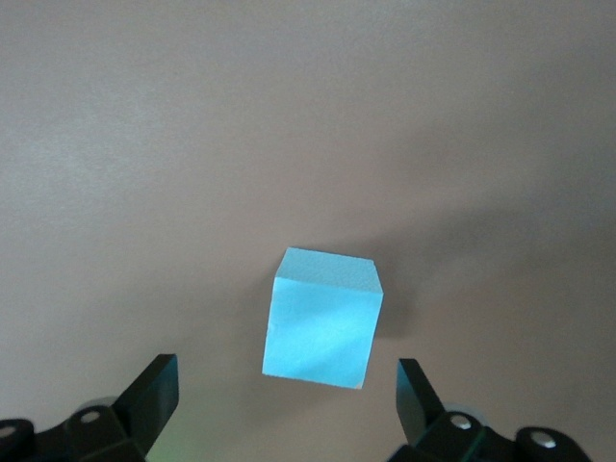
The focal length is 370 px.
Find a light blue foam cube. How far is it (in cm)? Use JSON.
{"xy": [325, 294], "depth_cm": 19.8}
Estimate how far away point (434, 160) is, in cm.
23.5
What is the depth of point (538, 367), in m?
0.27
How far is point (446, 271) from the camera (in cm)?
25.5
